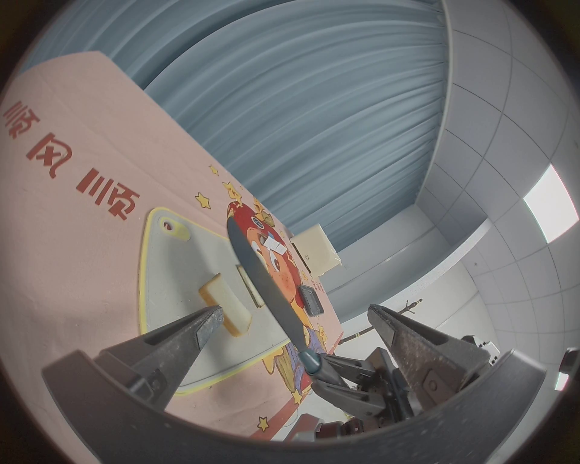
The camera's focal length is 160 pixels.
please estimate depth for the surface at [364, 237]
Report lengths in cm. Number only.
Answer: 285
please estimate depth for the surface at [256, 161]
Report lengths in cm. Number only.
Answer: 99
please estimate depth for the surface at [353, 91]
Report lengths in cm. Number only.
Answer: 78
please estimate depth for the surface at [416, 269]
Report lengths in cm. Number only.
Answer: 224
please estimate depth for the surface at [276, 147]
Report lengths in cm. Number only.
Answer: 96
